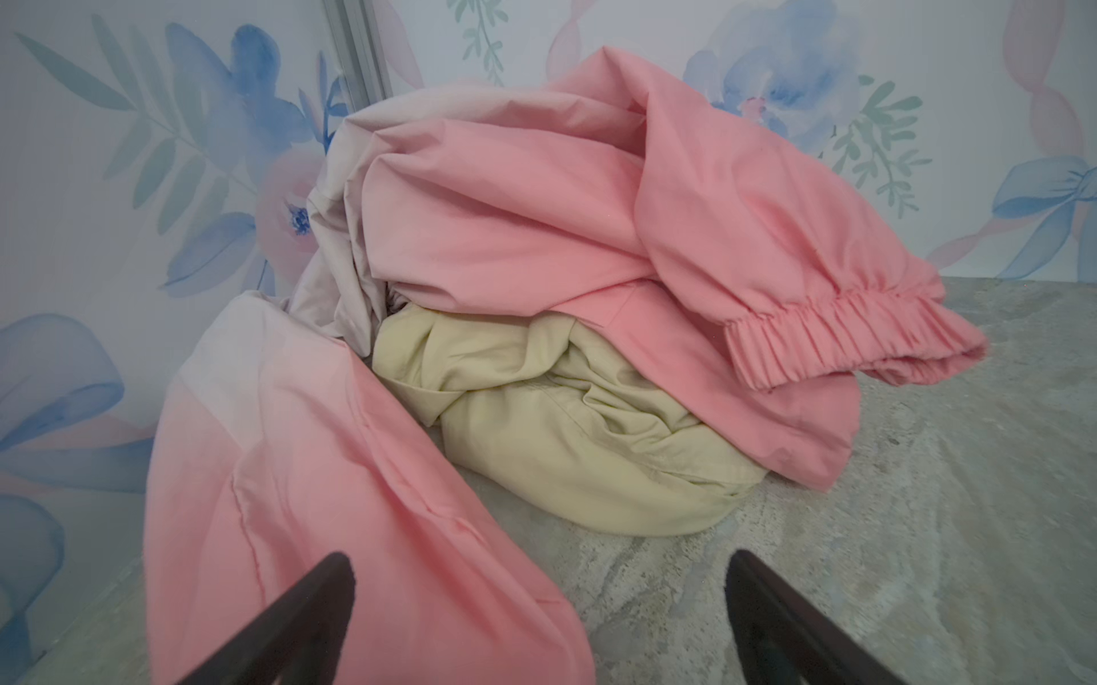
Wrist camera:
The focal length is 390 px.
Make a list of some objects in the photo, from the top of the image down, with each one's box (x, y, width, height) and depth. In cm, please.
- pink jacket: [310, 49, 677, 440], 15.7 cm
- pink jacket: [144, 293, 450, 392], 18.1 cm
- beige cloth garment: [373, 304, 393, 231], 21.0 cm

